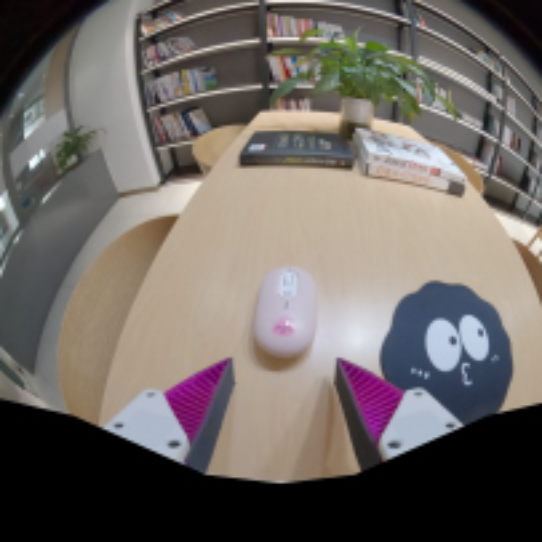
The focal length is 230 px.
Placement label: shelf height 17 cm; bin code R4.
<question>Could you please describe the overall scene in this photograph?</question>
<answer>The photograph shows a light wooden table in a room lined with bookshelves. A computer mouse, a dark mat with a cartoon face, several books and a leafy potted plant rest on the table. The two jaws of a gripper extend into view from the bottom of the image.</answer>
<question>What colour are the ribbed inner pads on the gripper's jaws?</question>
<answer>The ribbed pads are magenta.</answer>
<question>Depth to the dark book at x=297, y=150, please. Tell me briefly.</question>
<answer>The camera is 45.6 cm from the dark book at x=297, y=150.</answer>
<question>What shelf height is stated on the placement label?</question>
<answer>17 cm</answer>
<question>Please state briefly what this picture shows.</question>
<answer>The picture shows a gripper positioned before a computer mouse on a wooden table, with shelves of books in the background.</answer>
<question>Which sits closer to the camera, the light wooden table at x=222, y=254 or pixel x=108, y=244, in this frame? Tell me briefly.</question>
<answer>The light wooden table at x=222, y=254, by the look of it.</answer>
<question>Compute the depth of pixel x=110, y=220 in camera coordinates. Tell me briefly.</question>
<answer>Pixel x=110, y=220 sits about 185.1 cm away.</answer>
